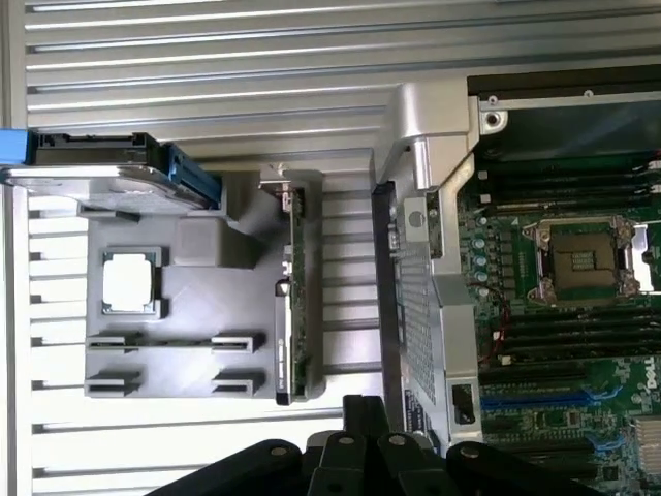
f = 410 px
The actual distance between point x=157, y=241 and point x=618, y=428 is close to 0.438 meters.
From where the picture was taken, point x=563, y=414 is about 0.346 meters away.
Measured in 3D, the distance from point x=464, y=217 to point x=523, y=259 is 0.063 meters.
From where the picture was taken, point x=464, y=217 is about 0.357 meters away.
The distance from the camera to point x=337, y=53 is 0.389 meters.
